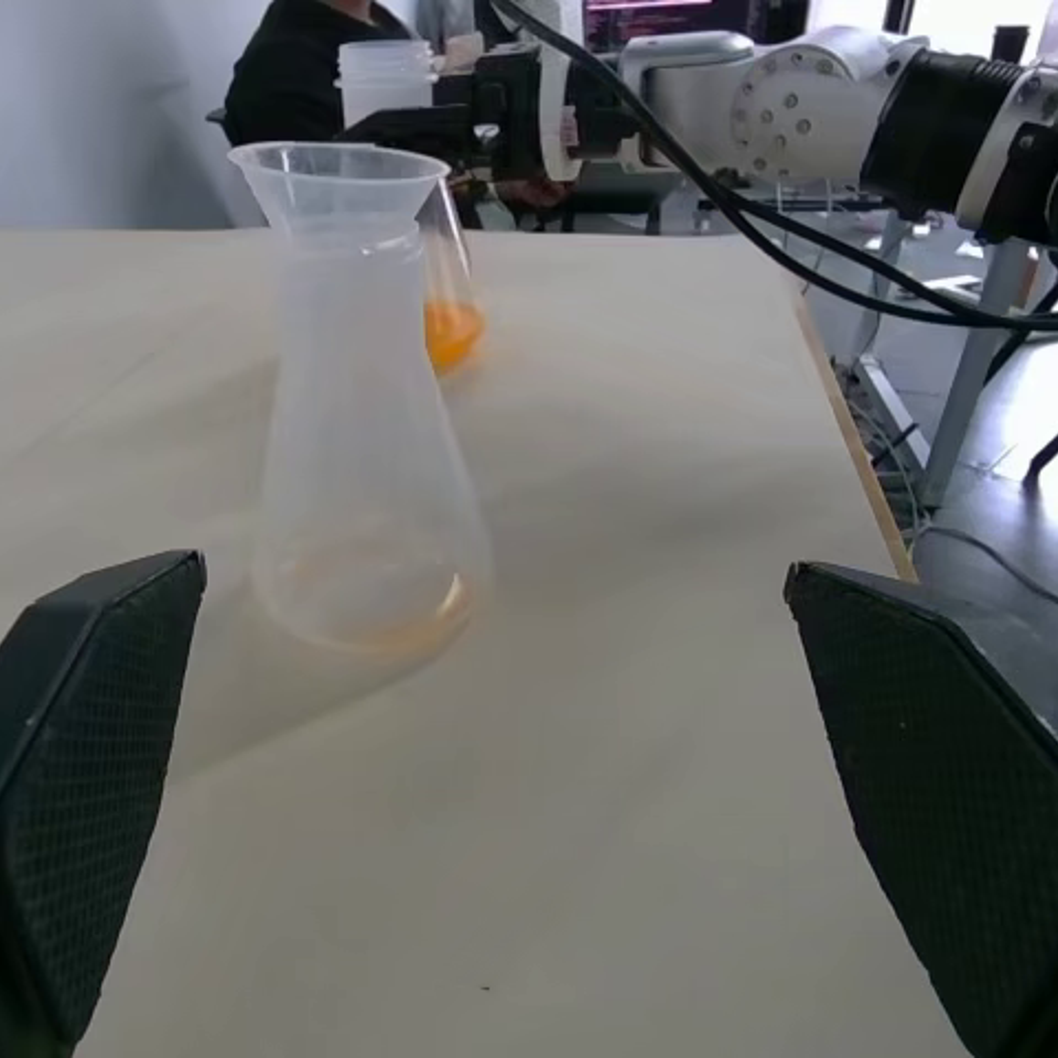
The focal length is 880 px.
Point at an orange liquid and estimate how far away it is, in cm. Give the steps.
Location: (452, 325)
Edges: (455, 303), (455, 366)
Size in the image = 366 − 303 = 63 px
True size ≈ 3.3 cm
Depth = focal length × true size ÷ size in the image = 880 × 3.3 ÷ 63 = 46.1 cm
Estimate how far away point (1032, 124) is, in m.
0.297
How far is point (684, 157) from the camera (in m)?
0.352
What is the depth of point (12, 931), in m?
0.060
